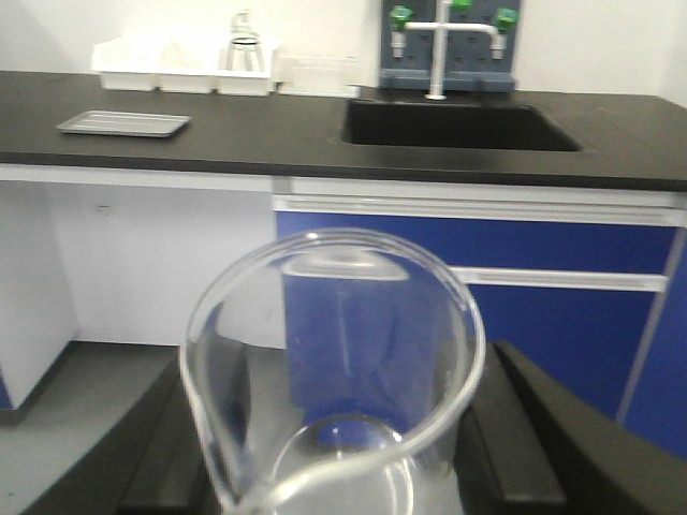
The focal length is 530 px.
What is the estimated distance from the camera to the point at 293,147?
1077mm

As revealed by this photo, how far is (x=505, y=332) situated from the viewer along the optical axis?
1.120 metres

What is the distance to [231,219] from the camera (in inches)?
55.75

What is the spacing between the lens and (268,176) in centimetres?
101.1

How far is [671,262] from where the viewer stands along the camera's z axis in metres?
1.035

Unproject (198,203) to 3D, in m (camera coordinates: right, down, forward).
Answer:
(-0.384, -0.099, 1.403)

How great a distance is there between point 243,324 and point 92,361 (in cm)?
171.4

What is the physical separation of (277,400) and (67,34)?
185.9cm

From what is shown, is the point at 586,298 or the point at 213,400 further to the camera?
the point at 586,298

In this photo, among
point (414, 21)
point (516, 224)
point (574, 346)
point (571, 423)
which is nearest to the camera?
point (571, 423)

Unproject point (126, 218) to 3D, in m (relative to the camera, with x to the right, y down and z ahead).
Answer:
(-0.588, -0.060, 1.444)

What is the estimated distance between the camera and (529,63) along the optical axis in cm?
160.9

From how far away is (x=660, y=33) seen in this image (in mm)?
1550

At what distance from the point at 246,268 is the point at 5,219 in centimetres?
138.7

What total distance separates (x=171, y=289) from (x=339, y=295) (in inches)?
59.36

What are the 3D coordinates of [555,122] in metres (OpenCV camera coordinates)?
(0.514, -0.286, 1.296)

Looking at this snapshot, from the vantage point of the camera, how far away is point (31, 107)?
1.301 metres

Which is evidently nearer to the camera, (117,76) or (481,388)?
(481,388)

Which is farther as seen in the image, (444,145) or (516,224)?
(444,145)

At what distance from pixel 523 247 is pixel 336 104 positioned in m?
0.648

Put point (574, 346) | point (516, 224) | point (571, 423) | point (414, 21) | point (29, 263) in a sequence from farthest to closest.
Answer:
point (414, 21), point (29, 263), point (574, 346), point (516, 224), point (571, 423)

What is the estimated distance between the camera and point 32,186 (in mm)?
1360

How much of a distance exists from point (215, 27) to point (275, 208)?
0.861 m
